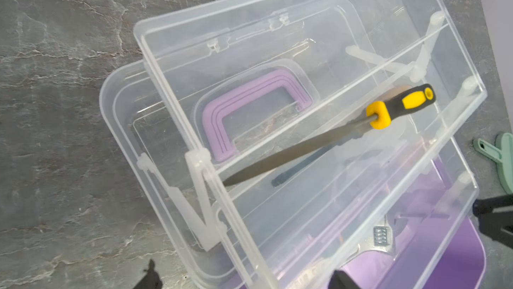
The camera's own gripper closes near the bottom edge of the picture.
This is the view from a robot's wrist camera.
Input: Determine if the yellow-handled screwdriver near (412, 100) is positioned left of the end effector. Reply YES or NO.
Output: NO
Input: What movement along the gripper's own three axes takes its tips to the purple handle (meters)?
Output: left 0.000 meters / up 0.023 meters / forward 0.182 meters
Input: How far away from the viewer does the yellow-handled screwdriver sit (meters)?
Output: 0.164 meters
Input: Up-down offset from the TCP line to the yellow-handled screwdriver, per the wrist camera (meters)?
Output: up 0.043 meters
